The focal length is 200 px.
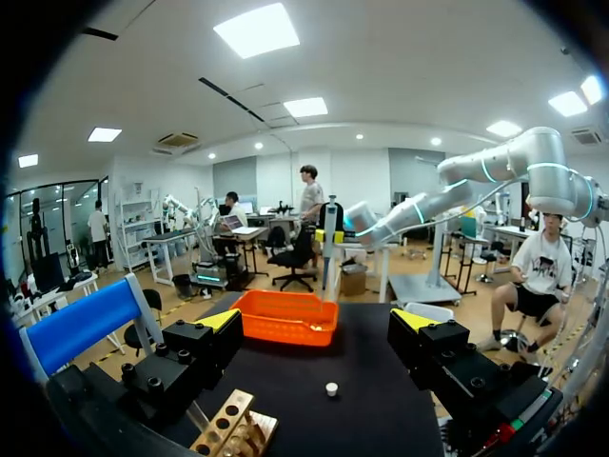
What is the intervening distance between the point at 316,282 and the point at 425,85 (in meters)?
3.065

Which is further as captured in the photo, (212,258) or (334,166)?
(334,166)

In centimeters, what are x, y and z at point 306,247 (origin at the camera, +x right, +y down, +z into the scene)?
(-8.4, 11.0, 239.1)

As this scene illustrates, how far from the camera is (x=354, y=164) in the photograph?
500.0cm

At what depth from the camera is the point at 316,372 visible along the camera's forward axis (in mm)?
385

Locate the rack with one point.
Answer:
(233, 433)

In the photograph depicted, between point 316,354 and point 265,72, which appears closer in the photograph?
point 316,354

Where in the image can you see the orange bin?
(286, 317)

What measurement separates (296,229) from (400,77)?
347.0 centimetres

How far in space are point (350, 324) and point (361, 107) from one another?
321.7 cm

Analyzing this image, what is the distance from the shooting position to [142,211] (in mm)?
3339

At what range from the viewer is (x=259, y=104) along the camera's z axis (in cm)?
244.2

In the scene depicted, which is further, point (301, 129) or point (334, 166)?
point (334, 166)

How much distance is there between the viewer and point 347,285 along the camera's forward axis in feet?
7.571

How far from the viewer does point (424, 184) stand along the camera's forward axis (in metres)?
4.770

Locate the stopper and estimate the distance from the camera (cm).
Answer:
(332,387), 31.7 cm

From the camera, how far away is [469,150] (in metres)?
3.817

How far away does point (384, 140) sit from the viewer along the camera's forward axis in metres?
4.151

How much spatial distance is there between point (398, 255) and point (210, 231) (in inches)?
135.23

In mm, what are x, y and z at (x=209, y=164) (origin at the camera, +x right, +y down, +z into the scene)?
(-3401, -2404, 5668)
